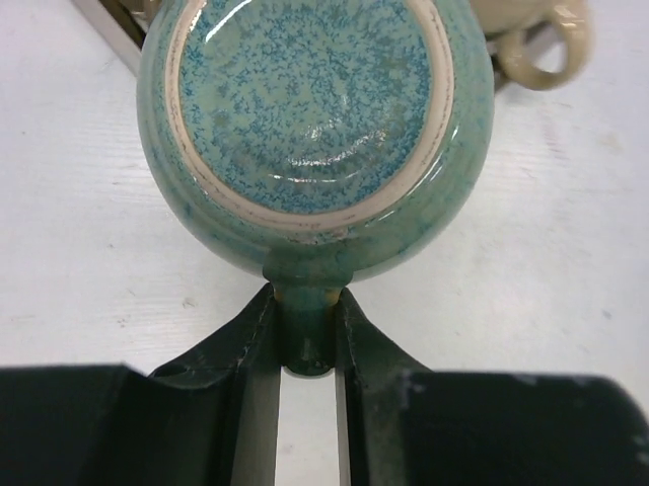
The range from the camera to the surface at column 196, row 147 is 10 centimeters.
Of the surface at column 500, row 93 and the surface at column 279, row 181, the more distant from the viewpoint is the surface at column 500, row 93.
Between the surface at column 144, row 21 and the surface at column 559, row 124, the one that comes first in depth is the surface at column 144, row 21.
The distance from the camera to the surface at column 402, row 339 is 27 centimeters.
